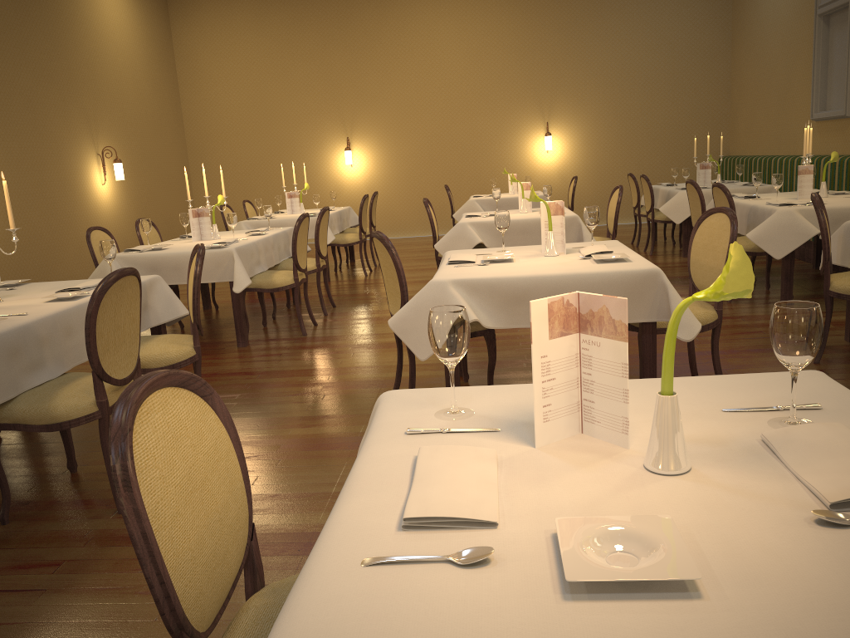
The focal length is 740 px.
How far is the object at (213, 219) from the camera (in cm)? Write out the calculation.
Edge pixels: (217, 199), (217, 237)
Real size ~ 32.7 cm
Size in the image = 237 - 199 = 38 px
Distance = focal length * real size / size in the image = 740 * 32.7 / 38 = 636.8 cm
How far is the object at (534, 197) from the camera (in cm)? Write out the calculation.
Edge pixels: (531, 186), (557, 255)
Real size ~ 38.2 cm
Size in the image = sqrt((557 - 531)**2 + (255 - 186)**2) = 74 px
Distance = focal length * real size / size in the image = 740 * 38.2 / 74 = 382.0 cm
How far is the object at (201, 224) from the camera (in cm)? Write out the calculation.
Edge pixels: (200, 207), (203, 241)
Real size ~ 29.2 cm
Size in the image = sqrt((203 - 200)**2 + (241 - 207)**2) = 34 px
Distance = focal length * real size / size in the image = 740 * 29.2 / 34 = 635.5 cm
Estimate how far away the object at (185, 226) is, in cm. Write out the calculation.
Edge pixels: (183, 212), (187, 237)
Real size ~ 22.8 cm
Size in the image = sqrt((187 - 183)**2 + (237 - 212)**2) = 25 px
Distance = focal length * real size / size in the image = 740 * 22.8 / 25 = 674.9 cm
